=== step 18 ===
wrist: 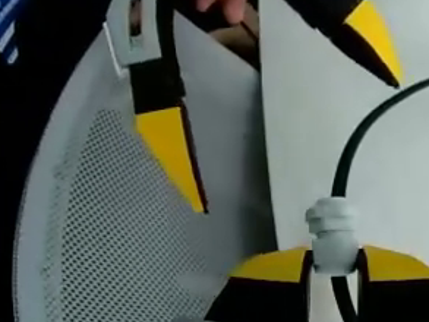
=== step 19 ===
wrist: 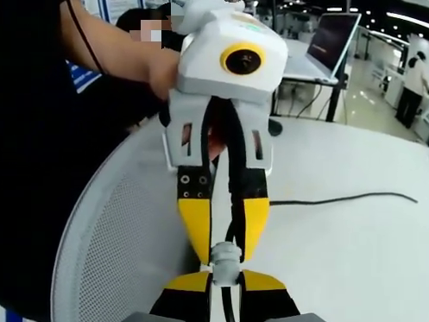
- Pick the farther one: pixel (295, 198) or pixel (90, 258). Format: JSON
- {"value": "pixel (295, 198)"}
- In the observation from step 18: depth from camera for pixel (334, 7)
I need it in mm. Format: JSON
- {"value_mm": 129}
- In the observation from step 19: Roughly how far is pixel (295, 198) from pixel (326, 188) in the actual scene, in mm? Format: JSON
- {"value_mm": 82}
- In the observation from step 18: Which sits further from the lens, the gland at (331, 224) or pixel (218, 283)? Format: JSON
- {"value": "pixel (218, 283)"}
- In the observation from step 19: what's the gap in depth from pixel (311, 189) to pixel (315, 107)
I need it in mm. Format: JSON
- {"value_mm": 1479}
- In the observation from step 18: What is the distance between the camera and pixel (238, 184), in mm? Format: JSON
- {"value_mm": 297}
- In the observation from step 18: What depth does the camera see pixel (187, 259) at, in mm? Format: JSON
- {"value_mm": 249}
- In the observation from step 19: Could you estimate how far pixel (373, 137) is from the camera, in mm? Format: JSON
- {"value_mm": 453}
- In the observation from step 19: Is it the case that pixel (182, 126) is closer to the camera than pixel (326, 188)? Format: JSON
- {"value": true}
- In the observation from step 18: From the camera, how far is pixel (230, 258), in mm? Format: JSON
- {"value_mm": 266}
